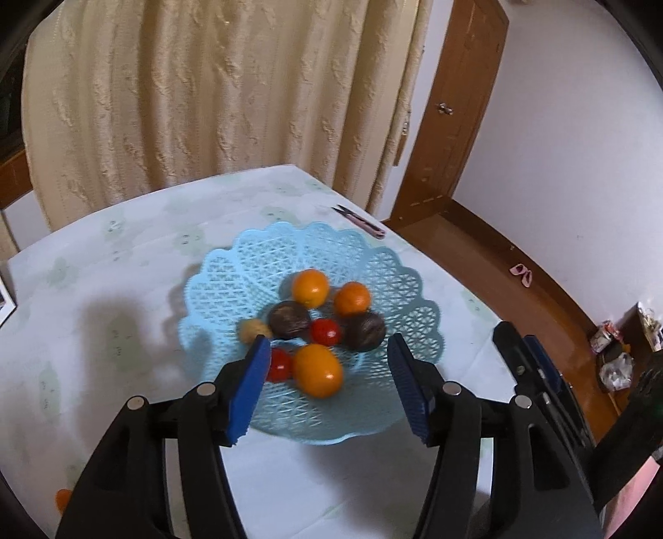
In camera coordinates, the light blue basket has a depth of 9.3 inches.
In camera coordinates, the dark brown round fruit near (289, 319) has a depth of 8.4 inches.
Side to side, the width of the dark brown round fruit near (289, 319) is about 1.4 inches.
